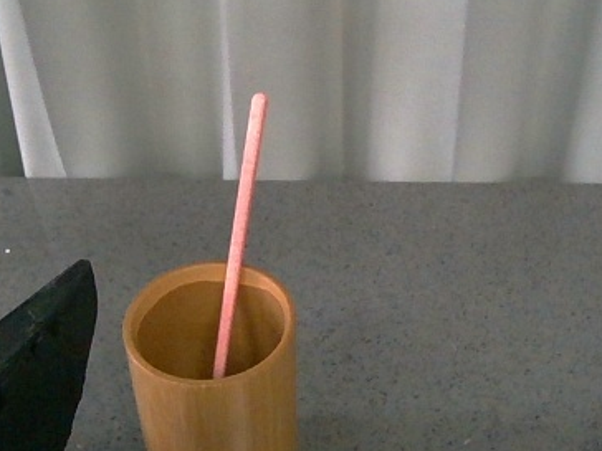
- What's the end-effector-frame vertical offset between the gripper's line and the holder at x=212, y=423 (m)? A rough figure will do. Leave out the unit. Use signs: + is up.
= -0.19
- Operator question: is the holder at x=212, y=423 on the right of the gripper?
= no
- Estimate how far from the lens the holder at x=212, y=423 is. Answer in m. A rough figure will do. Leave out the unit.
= 0.29
